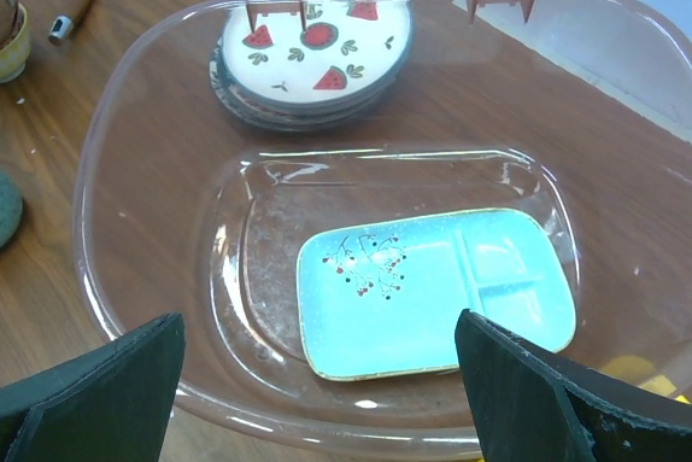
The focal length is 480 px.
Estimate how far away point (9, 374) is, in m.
0.415
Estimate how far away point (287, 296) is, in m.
0.428
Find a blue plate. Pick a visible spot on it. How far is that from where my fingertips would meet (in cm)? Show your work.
Where the fingertips would meet: pixel (318, 322), depth ≈ 14.9 cm
Blue plate: pixel (387, 287), depth ≈ 41.3 cm
Forward = object depth - fingertip depth = 41.3 - 14.9 = 26.4 cm
Right of the fingertips ≈ 5.7 cm
Down from the fingertips ≈ 0.1 cm
Total distance = sqrt(forward^2 + right^2 + down^2) = sqrt(26.4^2 + 5.7^2 + 0.1^2) = 27.0 cm
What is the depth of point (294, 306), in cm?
42.3
